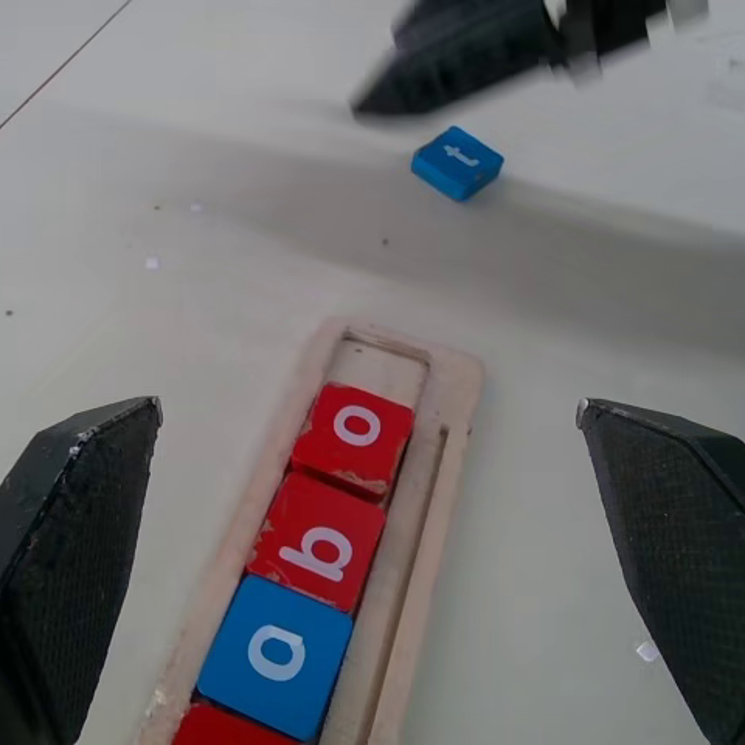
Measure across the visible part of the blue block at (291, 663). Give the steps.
Physical size ≈ 3.1 cm
Endpoints: (217, 631), (334, 681)
Size in pixels = √((334 - 217)² + (681 - 631)²) = 127 px
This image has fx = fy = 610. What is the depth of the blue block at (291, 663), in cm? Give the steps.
Depth = focal length · physical size / size in pixels = 610 · 3.1 / 127 = 14.9 cm
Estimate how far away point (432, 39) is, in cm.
20.1
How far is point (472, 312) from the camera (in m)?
0.22
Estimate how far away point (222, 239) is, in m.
0.23
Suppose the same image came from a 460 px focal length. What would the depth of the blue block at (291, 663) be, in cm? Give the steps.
Depth = focal length · physical size / size in pixels = 460 · 3.1 / 127 = 11.2 cm
